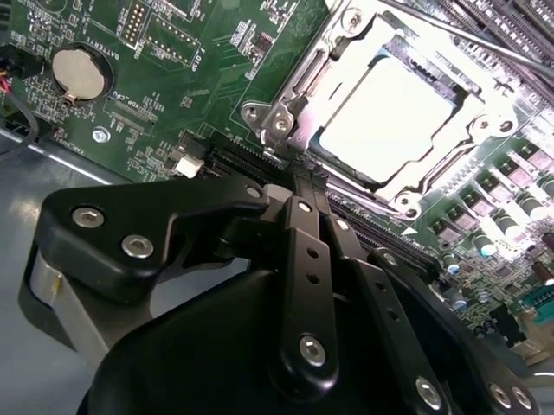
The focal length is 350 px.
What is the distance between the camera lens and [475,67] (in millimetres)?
132

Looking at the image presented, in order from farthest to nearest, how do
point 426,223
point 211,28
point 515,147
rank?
point 426,223 > point 515,147 > point 211,28

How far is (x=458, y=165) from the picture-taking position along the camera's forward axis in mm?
152

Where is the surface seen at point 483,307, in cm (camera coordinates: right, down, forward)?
(13.1, 6.4, 21.4)

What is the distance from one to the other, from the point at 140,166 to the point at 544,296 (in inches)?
9.28

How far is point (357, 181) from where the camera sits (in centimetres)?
16.0

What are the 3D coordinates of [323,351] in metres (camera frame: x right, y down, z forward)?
(0.009, 0.027, 0.064)

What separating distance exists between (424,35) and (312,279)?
0.333 feet

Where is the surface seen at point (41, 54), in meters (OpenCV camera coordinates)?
(-0.094, -0.061, 0.136)

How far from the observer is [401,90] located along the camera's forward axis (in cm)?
13.2

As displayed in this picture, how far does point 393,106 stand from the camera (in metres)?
0.135

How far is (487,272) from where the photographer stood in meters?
0.197

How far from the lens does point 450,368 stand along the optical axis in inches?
3.41

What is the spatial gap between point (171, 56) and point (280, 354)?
0.396 feet

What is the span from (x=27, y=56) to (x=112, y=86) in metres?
0.033

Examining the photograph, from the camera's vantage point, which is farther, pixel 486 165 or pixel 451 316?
pixel 486 165

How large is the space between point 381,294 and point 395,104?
81 millimetres

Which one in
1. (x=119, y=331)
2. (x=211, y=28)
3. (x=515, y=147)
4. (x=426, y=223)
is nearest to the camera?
(x=119, y=331)

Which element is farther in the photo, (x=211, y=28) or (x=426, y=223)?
(x=426, y=223)

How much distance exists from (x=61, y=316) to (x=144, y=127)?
3.94 inches

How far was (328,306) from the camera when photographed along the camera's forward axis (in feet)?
0.248

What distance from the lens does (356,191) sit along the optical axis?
0.539ft

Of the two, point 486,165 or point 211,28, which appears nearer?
point 211,28
